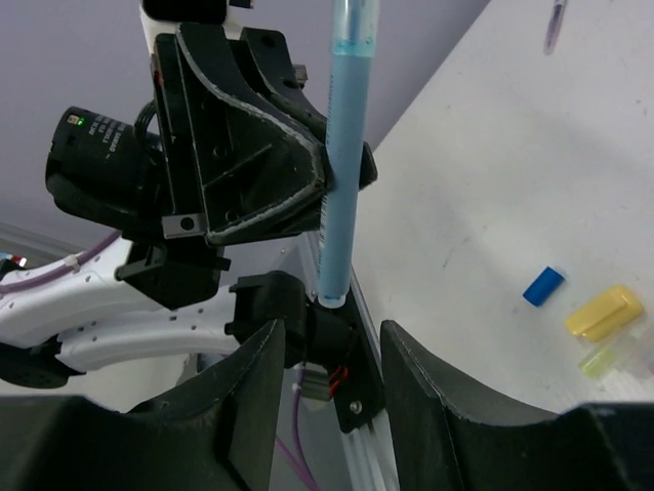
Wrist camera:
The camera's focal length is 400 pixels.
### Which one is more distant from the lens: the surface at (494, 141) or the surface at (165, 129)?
the surface at (494, 141)

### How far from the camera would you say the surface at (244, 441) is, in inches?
3.2 in

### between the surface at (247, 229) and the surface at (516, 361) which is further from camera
the surface at (516, 361)

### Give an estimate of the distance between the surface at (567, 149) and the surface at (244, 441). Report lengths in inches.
14.5 in

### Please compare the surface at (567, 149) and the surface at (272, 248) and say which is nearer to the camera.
the surface at (567, 149)

